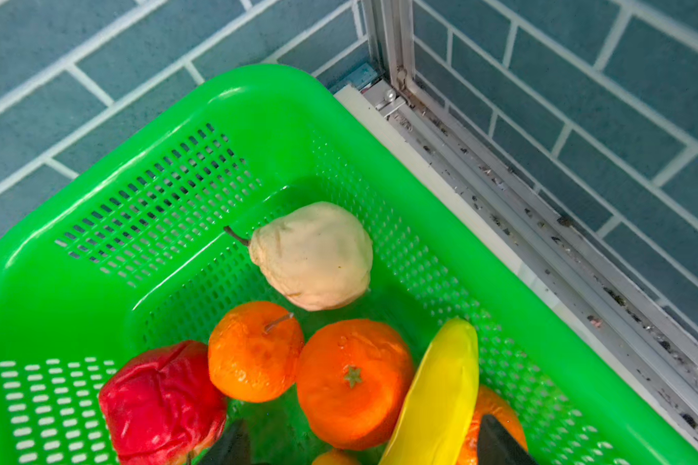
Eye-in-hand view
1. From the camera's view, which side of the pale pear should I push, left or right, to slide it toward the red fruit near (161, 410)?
right
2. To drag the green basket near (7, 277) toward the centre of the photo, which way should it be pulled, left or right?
right
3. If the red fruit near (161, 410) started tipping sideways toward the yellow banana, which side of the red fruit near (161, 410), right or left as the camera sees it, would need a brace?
right
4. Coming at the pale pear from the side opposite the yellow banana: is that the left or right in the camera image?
left
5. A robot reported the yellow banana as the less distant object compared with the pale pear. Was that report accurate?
yes
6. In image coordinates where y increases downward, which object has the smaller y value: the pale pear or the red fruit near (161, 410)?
the pale pear
